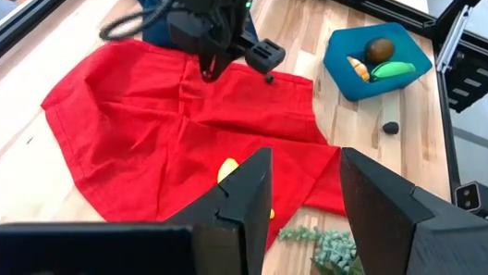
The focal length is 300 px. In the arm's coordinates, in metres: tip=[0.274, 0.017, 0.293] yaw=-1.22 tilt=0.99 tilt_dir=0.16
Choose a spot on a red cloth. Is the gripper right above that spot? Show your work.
Red cloth: at (149, 126)
Where the gripper would land: (223, 273)
Offset right in the picture ~ -0.123 m
Offset up in the picture ~ 0.176 m
Picture right, in the arm's axes = (cos(yaw), sin(yaw)) = (cos(-1.22), sin(-1.22)) = (0.344, -0.939)
Picture up, in the arm's axes = (-sin(yaw), cos(yaw)) = (0.939, 0.344)
Move = offset right * picture right + offset up * picture up = -0.123 * (0.344, -0.939) + 0.176 * (0.939, 0.344) = (0.123, 0.176) m
New position = tip + move = (0.274, 0.017) + (0.123, 0.176) = (0.397, 0.193) m
Distance to move = sqrt(0.123**2 + 0.176**2) = 0.215 m
Lined up (within 0.02 m)? 0.215 >= 0.02, so no
